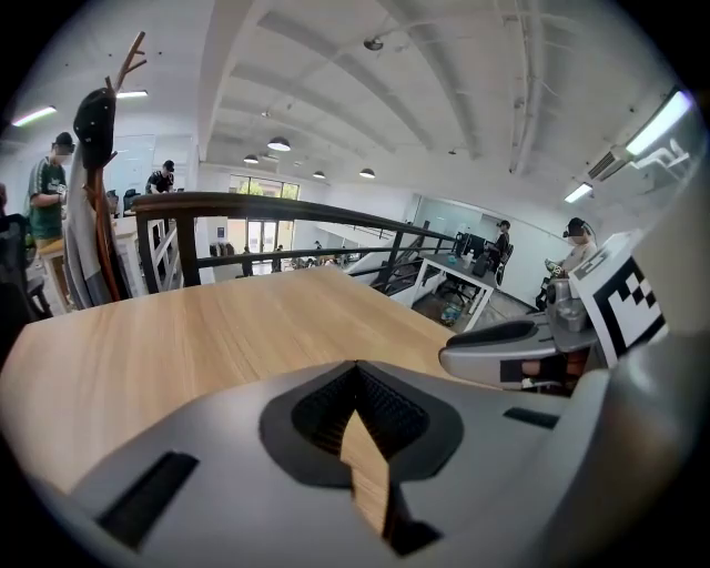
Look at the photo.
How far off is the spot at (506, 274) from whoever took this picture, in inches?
Measured from the camera, the spot at (506, 274) is 147.6 inches away.
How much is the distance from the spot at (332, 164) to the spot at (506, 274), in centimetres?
distance from the spot at (332, 164) to the spot at (506, 274) is roughly 729.3 centimetres
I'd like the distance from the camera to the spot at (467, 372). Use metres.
The camera sees the spot at (467, 372) at a depth of 0.108 metres.
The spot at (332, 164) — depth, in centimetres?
The estimated depth of the spot at (332, 164) from the camera is 599.1 centimetres.
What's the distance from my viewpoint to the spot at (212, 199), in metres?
Seen from the camera, the spot at (212, 199) lies at a depth of 0.404 metres.
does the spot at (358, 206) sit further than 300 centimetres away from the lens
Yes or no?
yes
